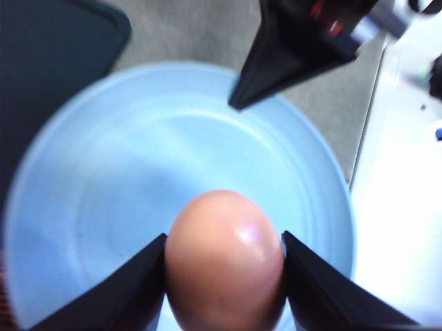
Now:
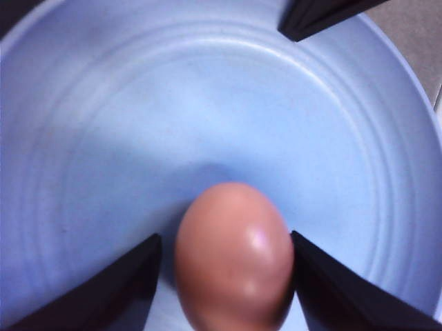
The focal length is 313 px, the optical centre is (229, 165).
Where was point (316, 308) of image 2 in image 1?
on the gripper
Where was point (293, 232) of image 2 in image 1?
on the gripper
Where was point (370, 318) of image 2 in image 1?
on the gripper
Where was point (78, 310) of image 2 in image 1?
on the gripper
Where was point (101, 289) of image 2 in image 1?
on the gripper
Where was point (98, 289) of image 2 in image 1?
on the gripper
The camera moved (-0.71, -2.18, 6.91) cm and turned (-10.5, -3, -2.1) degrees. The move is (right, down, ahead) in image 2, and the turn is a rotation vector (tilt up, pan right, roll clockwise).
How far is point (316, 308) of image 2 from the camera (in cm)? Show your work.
Same point in image 1: it moves with the camera, so can't triangulate
Depth by eye ≈ 9.7 cm
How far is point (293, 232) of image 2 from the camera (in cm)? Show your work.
Same point in image 1: it moves with the camera, so can't triangulate
Depth by eye ≈ 12.6 cm
